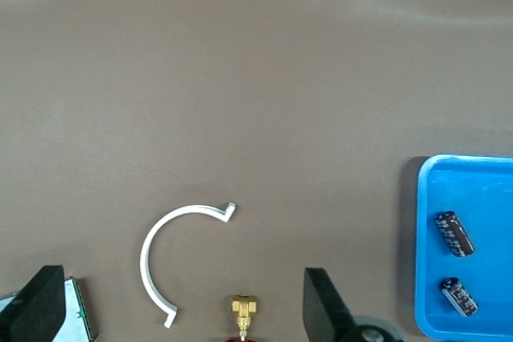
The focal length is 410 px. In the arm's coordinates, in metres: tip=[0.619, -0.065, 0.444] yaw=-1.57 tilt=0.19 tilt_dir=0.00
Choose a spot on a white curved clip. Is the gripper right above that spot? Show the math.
White curved clip: at (191, 209)
Going straight down, the gripper lands at: (203, 210)
Offset right in the picture ≈ -0.018 m
Offset up in the picture ≈ 0.001 m
Picture right, in the arm's axes = (cos(yaw), sin(yaw)) = (cos(-1.57), sin(-1.57)) = (0.001, -1.000)
Picture up, in the arm's axes = (-sin(yaw), cos(yaw)) = (1.000, 0.001)
Move = offset right × picture right + offset up × picture up = -0.018 × (0.001, -1.000) + 0.001 × (1.000, 0.001) = (0.001, 0.018) m
Target = tip + move = (0.619, -0.065) + (0.001, 0.018) = (0.620, -0.047) m
Distance to move = √(0.001² + 0.018²) = 0.018 m
Lined up (within 0.02 m)? 0.018 < 0.02, so yes
